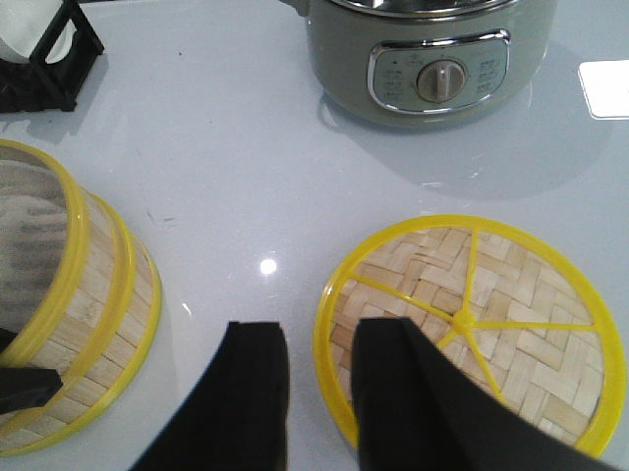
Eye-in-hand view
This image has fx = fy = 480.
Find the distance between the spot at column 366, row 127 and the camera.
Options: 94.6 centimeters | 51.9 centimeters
51.9 centimeters
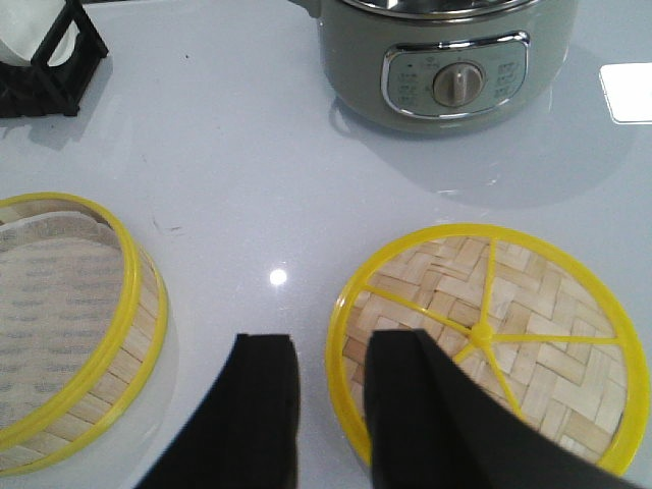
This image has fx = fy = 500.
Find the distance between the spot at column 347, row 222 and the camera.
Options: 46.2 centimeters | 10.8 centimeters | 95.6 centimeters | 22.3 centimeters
46.2 centimeters
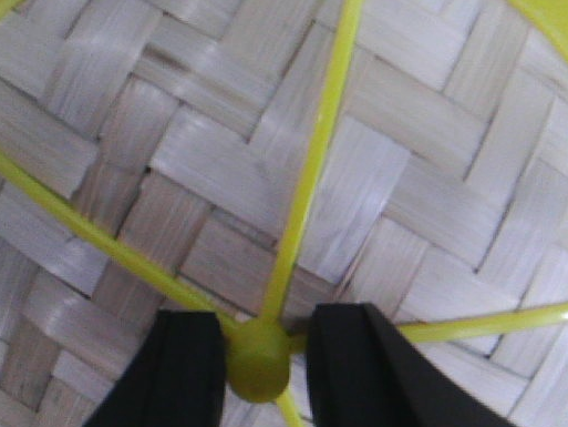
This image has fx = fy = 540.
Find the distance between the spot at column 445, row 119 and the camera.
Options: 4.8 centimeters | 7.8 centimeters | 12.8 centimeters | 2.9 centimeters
12.8 centimeters
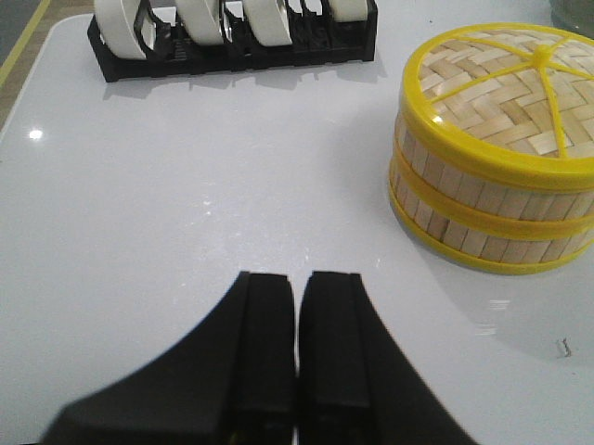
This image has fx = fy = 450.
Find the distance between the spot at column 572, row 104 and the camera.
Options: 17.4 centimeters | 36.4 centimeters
36.4 centimeters
